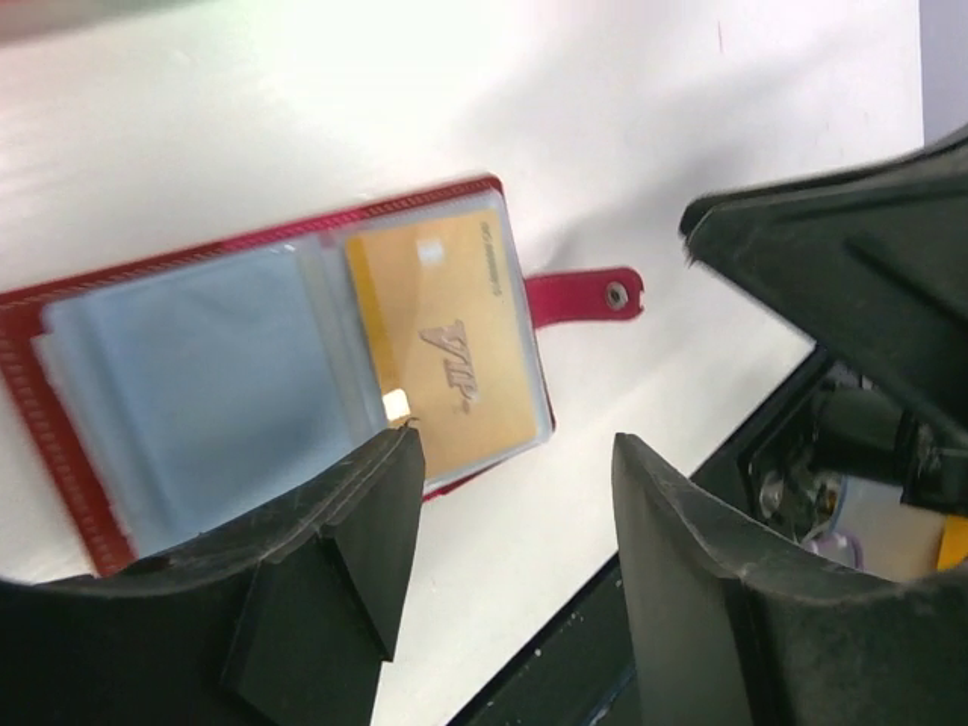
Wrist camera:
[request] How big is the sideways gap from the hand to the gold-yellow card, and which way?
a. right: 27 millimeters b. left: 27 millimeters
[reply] b. left: 27 millimeters
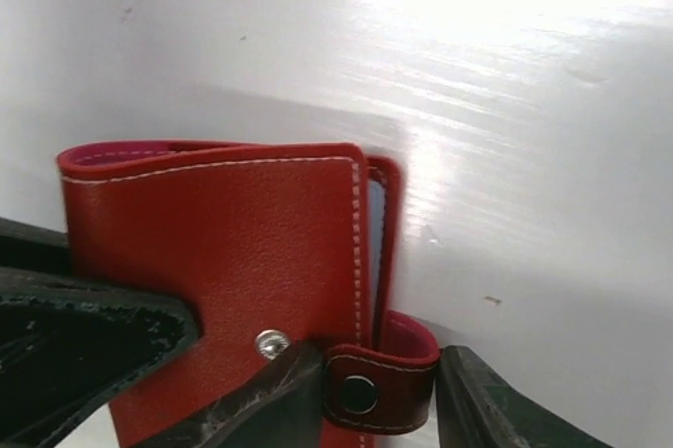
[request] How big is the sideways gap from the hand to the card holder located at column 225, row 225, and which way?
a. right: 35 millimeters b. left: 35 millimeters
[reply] b. left: 35 millimeters
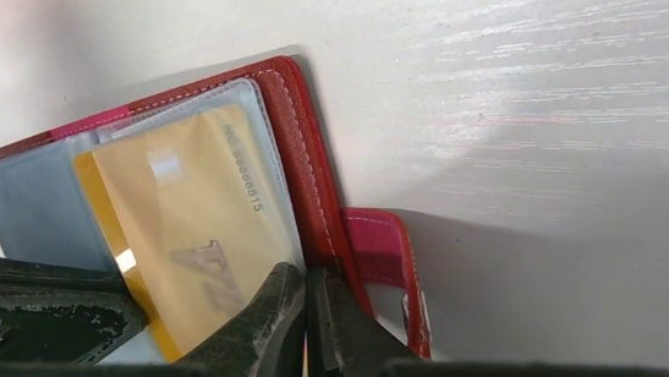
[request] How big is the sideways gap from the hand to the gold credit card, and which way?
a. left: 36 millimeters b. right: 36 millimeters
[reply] a. left: 36 millimeters
